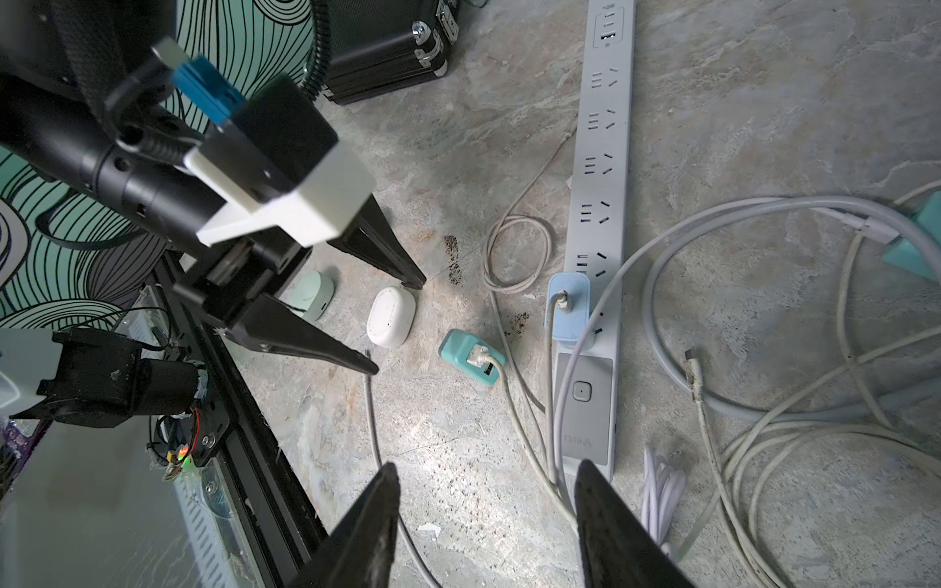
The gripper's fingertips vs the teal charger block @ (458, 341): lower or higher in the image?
lower

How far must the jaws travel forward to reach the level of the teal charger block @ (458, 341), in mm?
175

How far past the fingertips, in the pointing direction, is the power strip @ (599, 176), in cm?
23.1

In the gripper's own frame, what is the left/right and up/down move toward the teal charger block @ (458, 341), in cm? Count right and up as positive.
[-1.9, -7.7]

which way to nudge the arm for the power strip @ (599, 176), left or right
right

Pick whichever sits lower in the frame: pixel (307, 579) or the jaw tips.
pixel (307, 579)

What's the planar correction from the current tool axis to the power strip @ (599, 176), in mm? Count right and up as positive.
[100, 43]

